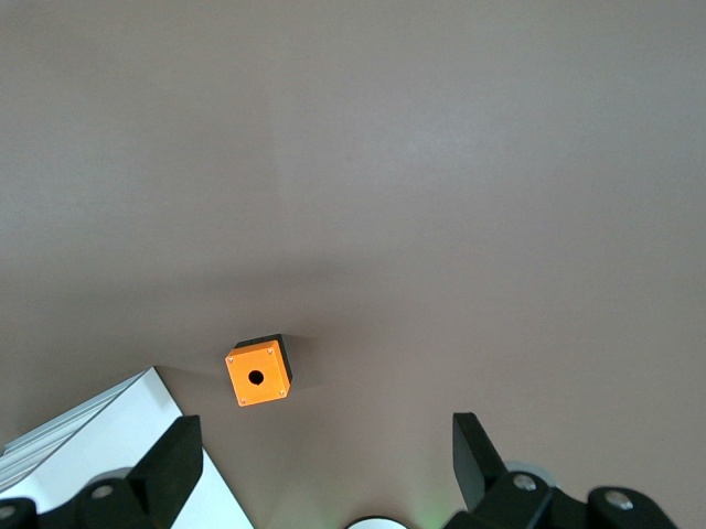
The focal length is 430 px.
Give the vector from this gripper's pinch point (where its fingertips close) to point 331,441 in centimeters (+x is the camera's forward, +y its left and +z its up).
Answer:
(53.0, 2.9, -22.6)

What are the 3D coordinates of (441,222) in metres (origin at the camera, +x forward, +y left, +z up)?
(0.630, -0.127, 0.065)

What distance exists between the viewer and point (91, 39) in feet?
1.944

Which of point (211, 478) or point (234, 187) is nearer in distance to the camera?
point (234, 187)

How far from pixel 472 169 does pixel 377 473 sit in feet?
1.670

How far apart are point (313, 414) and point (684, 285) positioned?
0.606 meters

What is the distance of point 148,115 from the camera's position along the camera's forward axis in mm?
609

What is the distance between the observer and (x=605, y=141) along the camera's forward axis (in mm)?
607

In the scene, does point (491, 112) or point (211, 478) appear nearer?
point (491, 112)

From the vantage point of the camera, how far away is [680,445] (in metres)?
0.687

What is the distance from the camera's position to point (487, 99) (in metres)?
0.600

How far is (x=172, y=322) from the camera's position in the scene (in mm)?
662

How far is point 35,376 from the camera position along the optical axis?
0.678 metres

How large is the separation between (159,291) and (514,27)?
64.2 cm

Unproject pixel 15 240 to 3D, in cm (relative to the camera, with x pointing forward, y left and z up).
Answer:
(64.1, 51.5, 3.9)

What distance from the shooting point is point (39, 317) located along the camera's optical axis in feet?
2.171

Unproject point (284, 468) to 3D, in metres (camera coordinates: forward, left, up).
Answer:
(0.704, 0.119, -0.336)

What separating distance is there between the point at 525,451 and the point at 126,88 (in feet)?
2.712

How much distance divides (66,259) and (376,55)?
1.810ft

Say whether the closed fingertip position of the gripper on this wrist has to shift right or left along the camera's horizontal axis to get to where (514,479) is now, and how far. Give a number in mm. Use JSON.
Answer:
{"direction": "right", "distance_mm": 50}

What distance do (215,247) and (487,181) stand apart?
41.3 centimetres

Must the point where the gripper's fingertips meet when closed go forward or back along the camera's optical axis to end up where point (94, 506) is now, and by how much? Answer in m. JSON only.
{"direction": "back", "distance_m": 0.066}

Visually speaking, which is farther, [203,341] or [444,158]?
[203,341]

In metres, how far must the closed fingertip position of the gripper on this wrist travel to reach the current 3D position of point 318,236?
0.486

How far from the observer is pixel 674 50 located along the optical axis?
0.585 metres
